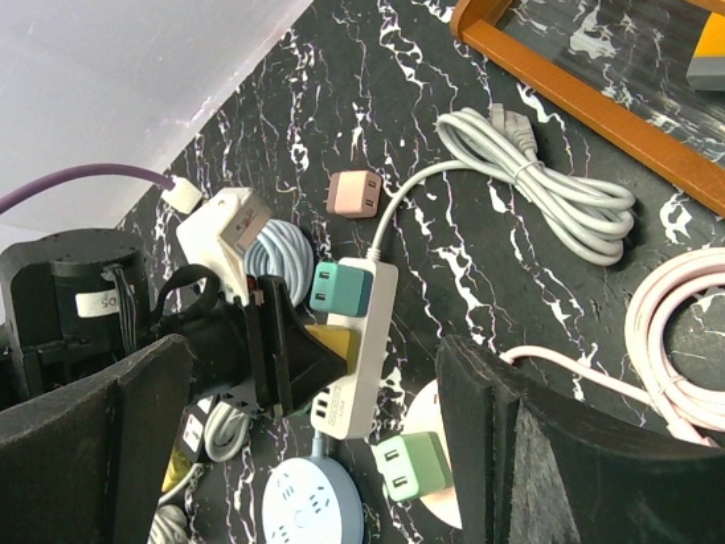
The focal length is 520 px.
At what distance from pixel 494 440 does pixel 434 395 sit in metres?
0.298

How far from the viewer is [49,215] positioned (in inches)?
35.35

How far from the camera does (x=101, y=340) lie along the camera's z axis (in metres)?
0.272

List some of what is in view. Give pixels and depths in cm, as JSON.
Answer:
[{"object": "loose pink plug", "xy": [353, 192], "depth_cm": 48.7}, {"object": "green plug", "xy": [413, 467], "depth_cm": 34.1}, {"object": "yellow plug", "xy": [343, 348], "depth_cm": 42.1}, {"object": "strip", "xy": [373, 342], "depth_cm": 45.4}]

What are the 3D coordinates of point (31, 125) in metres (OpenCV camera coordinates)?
(-0.475, -0.211, 0.726)

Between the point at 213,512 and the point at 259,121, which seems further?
the point at 259,121

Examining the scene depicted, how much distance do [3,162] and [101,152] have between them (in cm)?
14.3

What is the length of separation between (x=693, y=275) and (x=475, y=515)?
0.857 ft

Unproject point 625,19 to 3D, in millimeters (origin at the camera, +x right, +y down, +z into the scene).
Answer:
(181, -174, 368)

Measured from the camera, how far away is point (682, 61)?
1.108 feet

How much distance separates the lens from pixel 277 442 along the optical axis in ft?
1.774

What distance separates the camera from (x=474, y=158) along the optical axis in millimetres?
413

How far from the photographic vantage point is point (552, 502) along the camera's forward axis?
0.074 meters

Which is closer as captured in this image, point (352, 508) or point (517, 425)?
point (517, 425)

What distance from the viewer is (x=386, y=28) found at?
0.530 m

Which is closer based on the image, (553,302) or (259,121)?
(553,302)

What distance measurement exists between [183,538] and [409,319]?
408 mm

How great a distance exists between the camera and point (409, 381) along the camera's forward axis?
1.451ft
